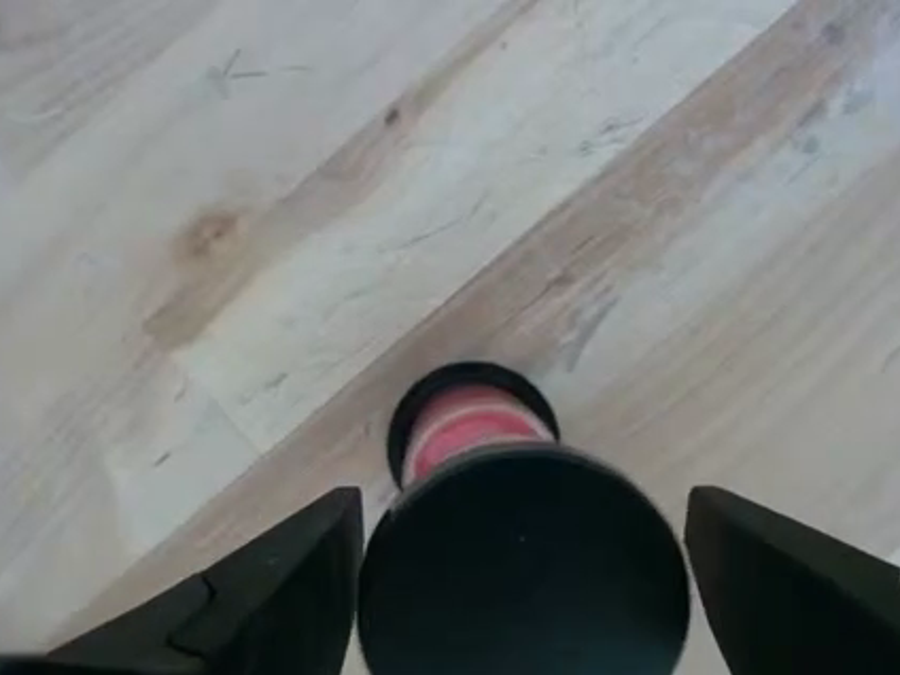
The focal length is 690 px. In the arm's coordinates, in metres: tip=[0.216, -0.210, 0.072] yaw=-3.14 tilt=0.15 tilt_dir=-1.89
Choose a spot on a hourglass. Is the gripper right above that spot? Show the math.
Hourglass: pixel (516, 574)
Where the gripper would land: (520, 509)
Offset right in the image: about -0.002 m
Offset up in the image: about -0.005 m
Image right, in the arm's axes = (cos(yaw), sin(yaw)) = (cos(-3.14), sin(-3.14)) = (-1.000, -0.002)
Image up, in the arm's axes = (-sin(yaw), cos(yaw)) = (0.002, -1.000)
Move = offset right * image right + offset up * image up = -0.002 * (-1.000, -0.002) + (-0.005) * (0.002, -1.000) = (0.002, 0.005) m
Goal = tip + move = (0.216, -0.210) + (0.002, 0.005) = (0.218, -0.205) m
Length of the move = sqrt(0.002^2 + 0.005^2) = 0.005 m
Lined up (within 0.02 m)? 0.005 < 0.02, so yes
